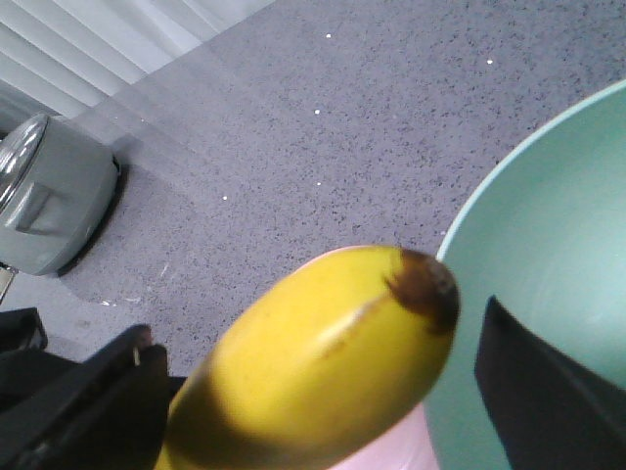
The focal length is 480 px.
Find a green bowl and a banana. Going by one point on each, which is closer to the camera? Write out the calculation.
Green bowl: pixel (535, 240), depth: about 22.3 cm
Banana: pixel (342, 348), depth: about 8.3 cm
Comparison: 8.3 < 22.3
Answer: banana
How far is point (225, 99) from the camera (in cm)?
68.7
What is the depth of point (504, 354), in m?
0.101
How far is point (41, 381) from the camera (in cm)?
15.4
